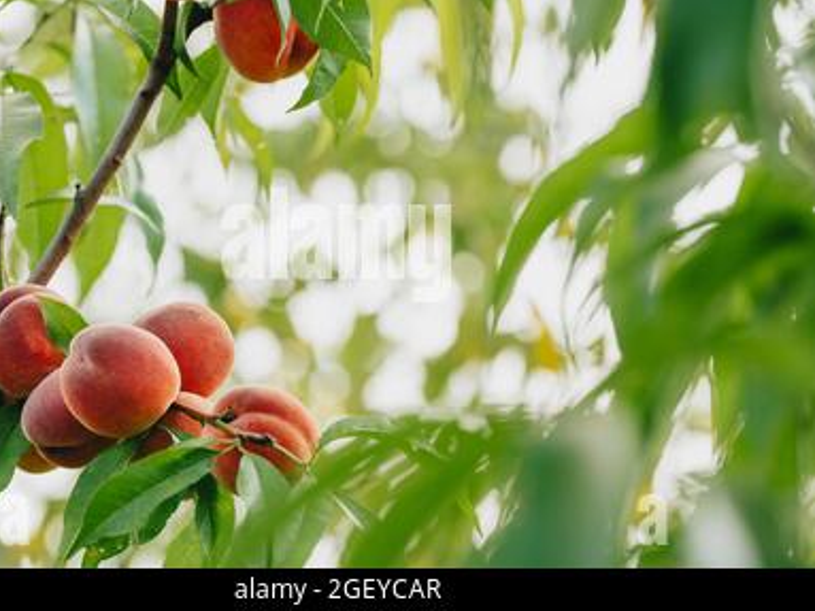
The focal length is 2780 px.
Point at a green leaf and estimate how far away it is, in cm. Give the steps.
Pixel: (564, 196)
Opposite edges: (492, 305), (643, 107)
Apparent span = √((643 - 492)² + (305 - 107)²) = 249 px
Physical span ≈ 10.3 cm
Depth = focal length × physical span / apparent span = 2780 × 10.3 / 249 = 115.0 cm
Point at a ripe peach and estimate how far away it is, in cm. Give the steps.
Pixel: (118, 380)
Opposite edges: (60, 373), (179, 388)
Apparent span = √((179 - 60)² + (388 - 373)²) = 120 px
Physical span ≈ 6.7 cm
Depth = focal length × physical span / apparent span = 2780 × 6.7 / 120 = 155.2 cm
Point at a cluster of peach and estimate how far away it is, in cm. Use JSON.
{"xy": [132, 388], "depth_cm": 153.6}
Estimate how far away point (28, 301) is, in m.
1.602
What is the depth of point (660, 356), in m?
0.999
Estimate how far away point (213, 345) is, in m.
1.647
